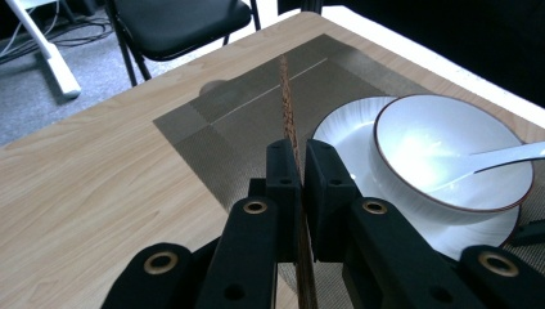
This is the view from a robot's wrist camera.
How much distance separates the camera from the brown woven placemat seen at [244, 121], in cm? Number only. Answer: 33.2
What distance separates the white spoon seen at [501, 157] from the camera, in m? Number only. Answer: 0.212
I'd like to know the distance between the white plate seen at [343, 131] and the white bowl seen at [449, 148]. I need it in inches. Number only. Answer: 3.9
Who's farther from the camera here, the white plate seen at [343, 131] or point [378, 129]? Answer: white plate seen at [343, 131]
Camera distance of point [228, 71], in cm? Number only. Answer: 39.3
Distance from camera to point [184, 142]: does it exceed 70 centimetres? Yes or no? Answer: no
